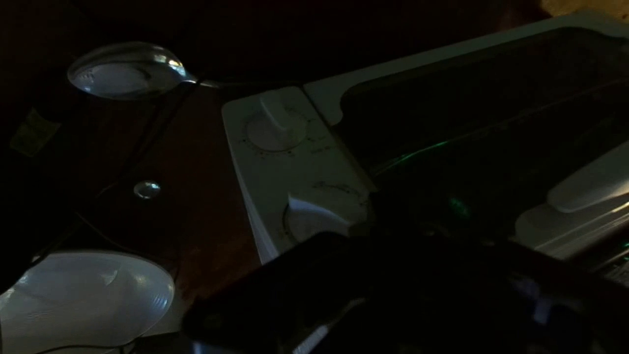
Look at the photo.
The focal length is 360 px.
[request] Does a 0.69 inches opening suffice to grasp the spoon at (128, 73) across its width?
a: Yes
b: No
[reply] b
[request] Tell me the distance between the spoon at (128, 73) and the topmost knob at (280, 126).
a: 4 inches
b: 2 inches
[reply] a
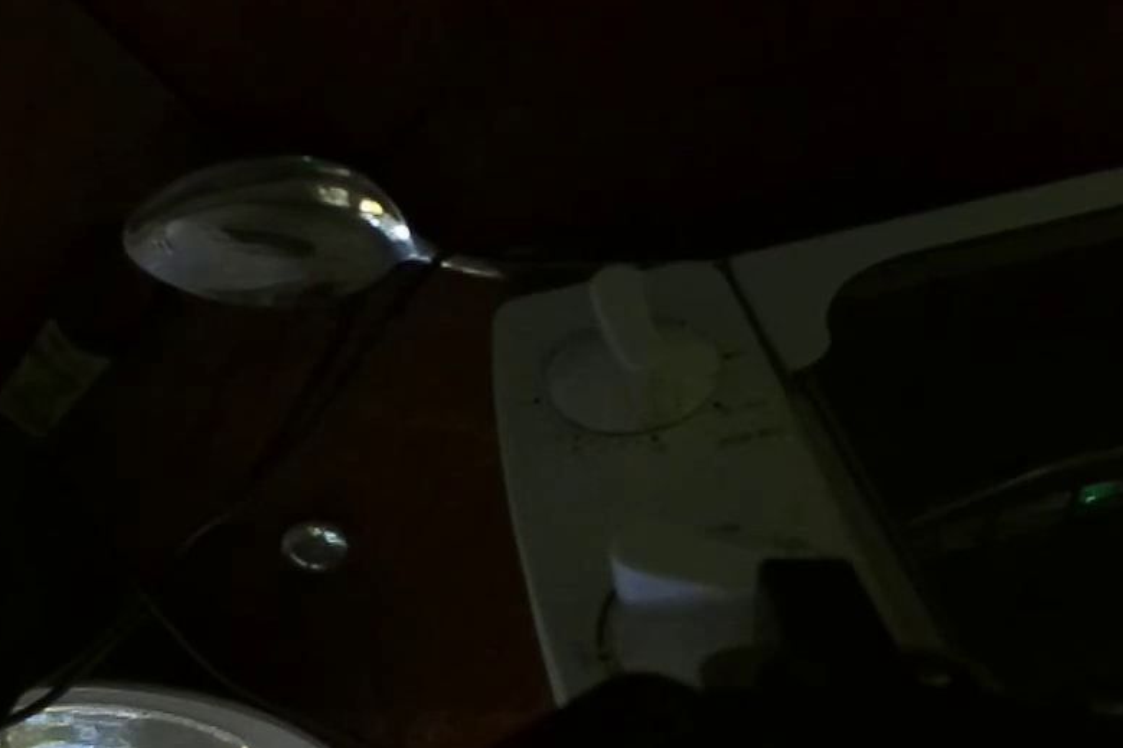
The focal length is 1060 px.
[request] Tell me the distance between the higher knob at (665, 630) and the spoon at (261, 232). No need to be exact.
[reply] 5 inches.
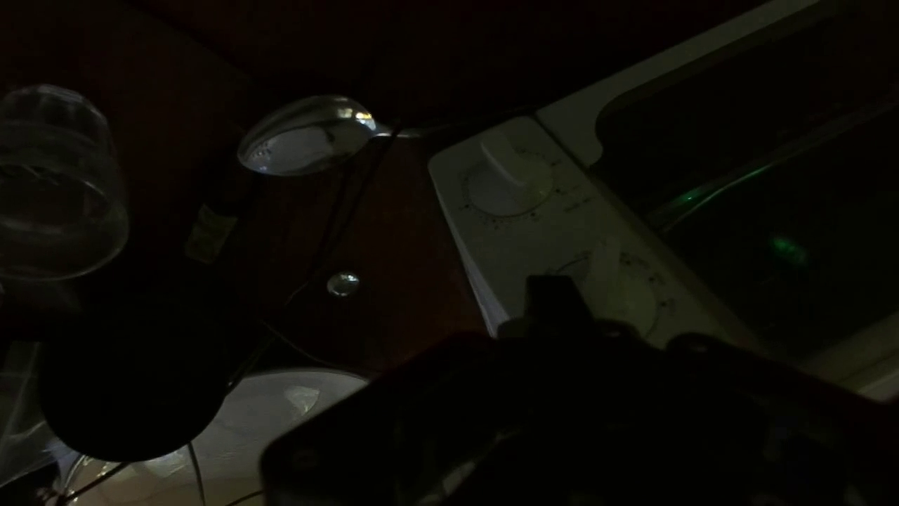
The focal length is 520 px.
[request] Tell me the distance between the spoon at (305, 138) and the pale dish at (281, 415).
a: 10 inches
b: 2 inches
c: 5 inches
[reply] a
